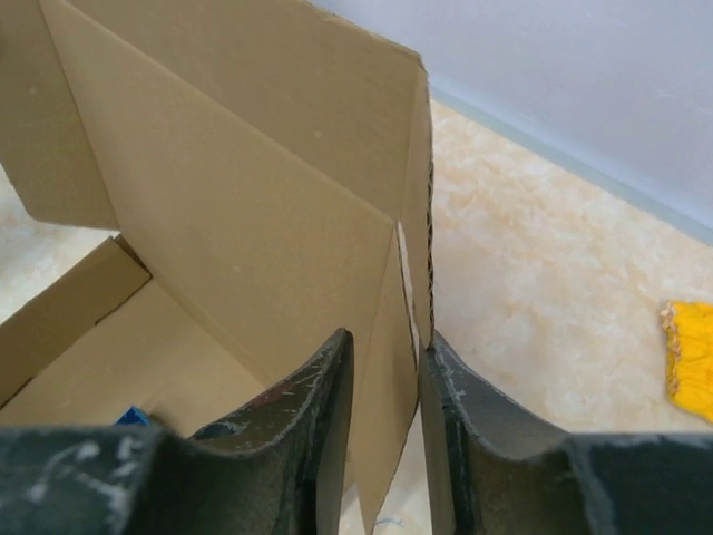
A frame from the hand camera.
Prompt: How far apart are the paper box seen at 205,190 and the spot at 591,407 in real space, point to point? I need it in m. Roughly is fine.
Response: Approximately 0.30 meters.

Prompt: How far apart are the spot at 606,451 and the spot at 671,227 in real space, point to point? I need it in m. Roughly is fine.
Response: Approximately 0.45 meters.

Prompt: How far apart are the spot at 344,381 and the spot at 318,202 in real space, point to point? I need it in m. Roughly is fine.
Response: Approximately 0.08 meters.

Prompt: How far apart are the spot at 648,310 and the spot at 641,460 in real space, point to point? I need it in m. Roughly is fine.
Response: Approximately 0.40 meters.

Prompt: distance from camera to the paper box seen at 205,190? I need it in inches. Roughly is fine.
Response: Close to 10 inches.

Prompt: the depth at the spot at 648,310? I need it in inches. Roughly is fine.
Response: It's roughly 14 inches from the lens.

